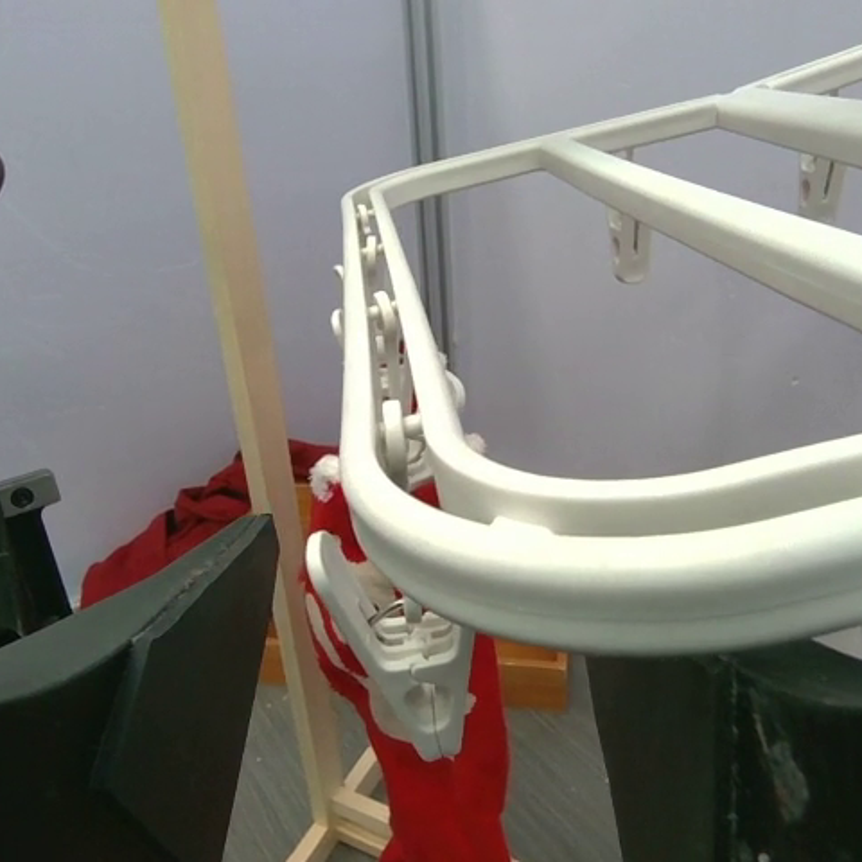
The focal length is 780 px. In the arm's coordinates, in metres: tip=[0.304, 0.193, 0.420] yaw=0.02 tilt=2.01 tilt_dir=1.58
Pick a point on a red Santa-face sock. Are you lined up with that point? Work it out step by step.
Red Santa-face sock: pixel (446, 794)
Spot straight below the gripper: (418, 534)
Gap right in the picture ≈ 0.003 m
Gap up in the picture ≈ 0.048 m, ignoring height (the point only appears below the landing spot because of the viewpoint)
Picture right, in the arm's axes = (cos(yaw), sin(yaw)) = (cos(0.02), sin(0.02)) = (1.000, 0.020)
Picture up, in the arm's axes = (-sin(yaw), cos(yaw)) = (-0.020, 1.000)
Move = gap right × picture right + gap up × picture up = 0.003 × (1.000, 0.020) + 0.048 × (-0.020, 1.000) = (0.002, 0.048) m
New position = tip + move = (0.304, 0.193) + (0.002, 0.048) = (0.306, 0.241) m
Distance to move = √(0.002² + 0.048²) = 0.048 m
Lined up (within 0.02 m)? 0.048 ≥ 0.02, so no
